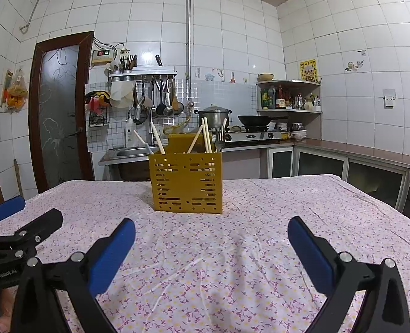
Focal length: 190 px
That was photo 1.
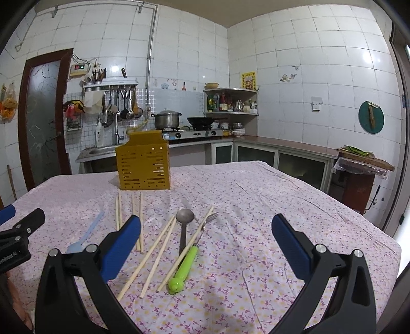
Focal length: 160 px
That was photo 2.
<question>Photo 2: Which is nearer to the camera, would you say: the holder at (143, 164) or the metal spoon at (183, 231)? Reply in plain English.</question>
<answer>Of the holder at (143, 164) and the metal spoon at (183, 231), the one in front from the camera's view is the metal spoon.</answer>
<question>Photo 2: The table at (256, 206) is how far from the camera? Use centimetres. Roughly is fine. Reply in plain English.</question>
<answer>The depth of the table at (256, 206) is 33 cm.</answer>
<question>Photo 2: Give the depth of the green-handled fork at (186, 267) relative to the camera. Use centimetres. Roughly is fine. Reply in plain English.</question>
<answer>The green-handled fork at (186, 267) appears at a camera distance of 17 cm.</answer>
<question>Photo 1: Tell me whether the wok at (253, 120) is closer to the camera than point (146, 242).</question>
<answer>No</answer>
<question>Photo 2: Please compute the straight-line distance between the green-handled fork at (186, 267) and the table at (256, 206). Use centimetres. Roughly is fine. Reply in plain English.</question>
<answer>Measured point to point, the green-handled fork at (186, 267) and the table at (256, 206) are 22 cm apart.</answer>
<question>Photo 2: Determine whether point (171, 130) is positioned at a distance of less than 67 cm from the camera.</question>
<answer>No</answer>
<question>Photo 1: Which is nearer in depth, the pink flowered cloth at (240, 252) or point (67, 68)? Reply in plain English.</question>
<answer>Comparing how far the pink flowered cloth at (240, 252) and point (67, 68) are from the camera, the nearer is the pink flowered cloth at (240, 252).</answer>
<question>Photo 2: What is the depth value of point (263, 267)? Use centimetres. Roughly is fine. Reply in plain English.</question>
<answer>Point (263, 267) appears at a camera distance of 17 cm.</answer>
